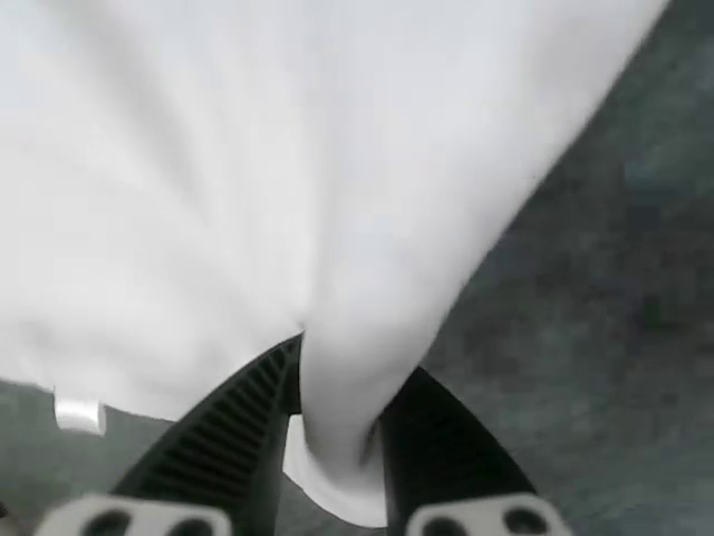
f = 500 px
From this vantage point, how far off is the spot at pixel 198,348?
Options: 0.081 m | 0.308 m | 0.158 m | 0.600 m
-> 0.158 m
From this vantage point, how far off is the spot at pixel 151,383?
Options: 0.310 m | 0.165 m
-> 0.165 m
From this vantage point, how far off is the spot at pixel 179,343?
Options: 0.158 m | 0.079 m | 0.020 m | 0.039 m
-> 0.158 m
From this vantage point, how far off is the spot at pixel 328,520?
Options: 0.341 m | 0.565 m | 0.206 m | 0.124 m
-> 0.206 m
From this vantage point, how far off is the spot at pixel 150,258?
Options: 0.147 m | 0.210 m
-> 0.147 m
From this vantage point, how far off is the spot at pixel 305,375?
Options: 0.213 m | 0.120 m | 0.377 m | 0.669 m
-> 0.120 m
